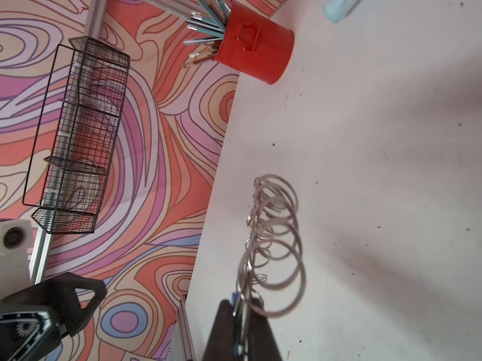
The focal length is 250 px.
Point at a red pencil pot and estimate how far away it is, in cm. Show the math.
Position in the image: (256, 46)
Endpoints: (226, 31), (289, 59)
Size in the image = sqrt((289 - 226)**2 + (59 - 31)**2) = 69 px
Actual size ~ 11.2 cm
Distance from the camera = focal length * actual size / size in the image = 250 * 11.2 / 69 = 40.6 cm
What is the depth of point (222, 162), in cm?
65.0
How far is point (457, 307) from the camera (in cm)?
14.3
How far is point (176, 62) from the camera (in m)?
0.68
